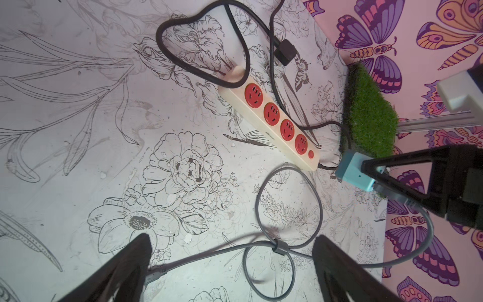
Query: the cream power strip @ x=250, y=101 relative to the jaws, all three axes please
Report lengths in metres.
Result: To get to the cream power strip @ x=250, y=101: 0.03 meters to the right, 0.03 meters up and 0.20 meters forward.
